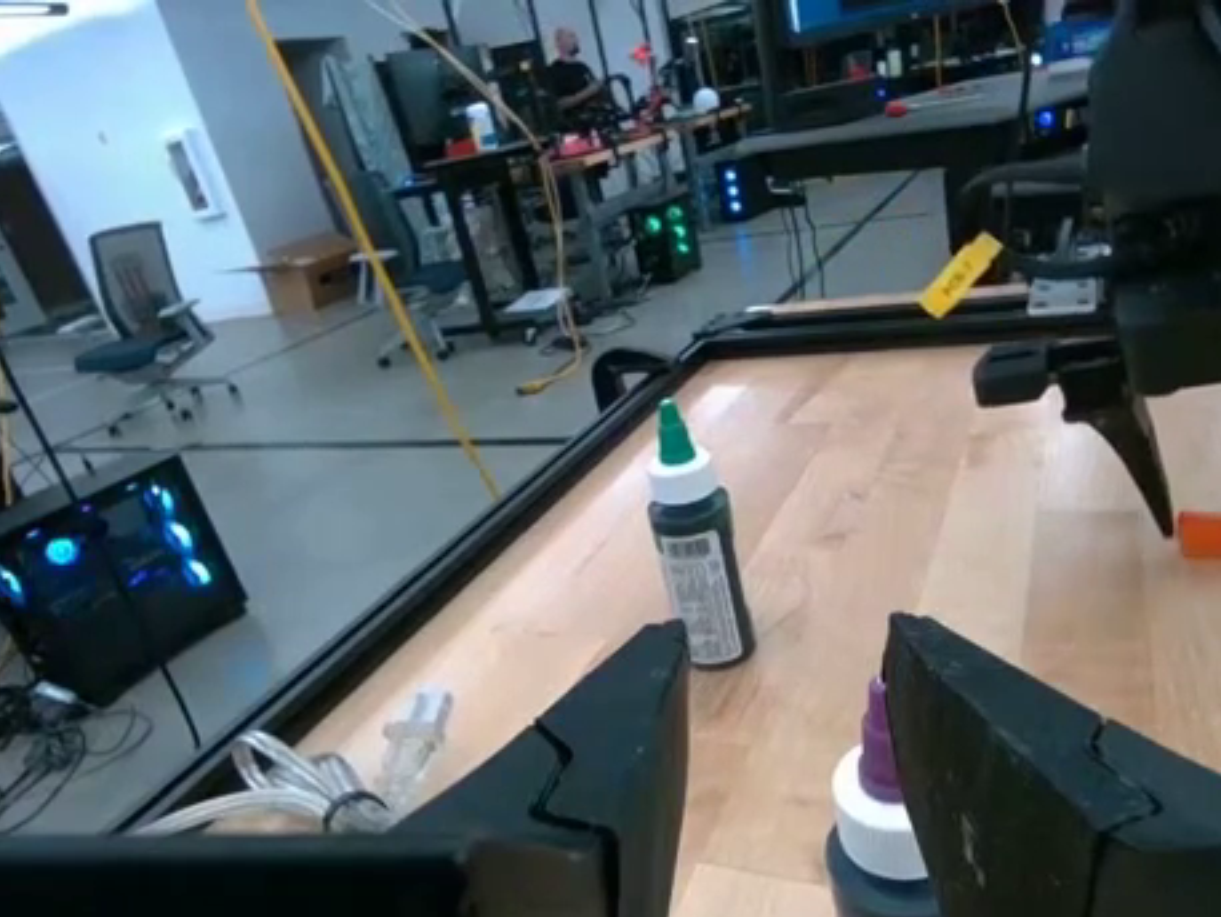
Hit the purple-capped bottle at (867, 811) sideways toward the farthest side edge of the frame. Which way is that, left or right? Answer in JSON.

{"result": "left"}

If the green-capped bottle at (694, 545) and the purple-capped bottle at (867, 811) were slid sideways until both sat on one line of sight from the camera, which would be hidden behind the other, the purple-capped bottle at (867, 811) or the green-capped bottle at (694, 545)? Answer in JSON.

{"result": "the green-capped bottle"}

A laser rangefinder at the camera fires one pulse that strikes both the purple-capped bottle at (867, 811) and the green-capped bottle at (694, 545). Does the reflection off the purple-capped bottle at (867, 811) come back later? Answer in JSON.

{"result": "no"}

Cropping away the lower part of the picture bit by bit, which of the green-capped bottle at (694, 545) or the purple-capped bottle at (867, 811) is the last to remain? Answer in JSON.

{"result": "the green-capped bottle"}

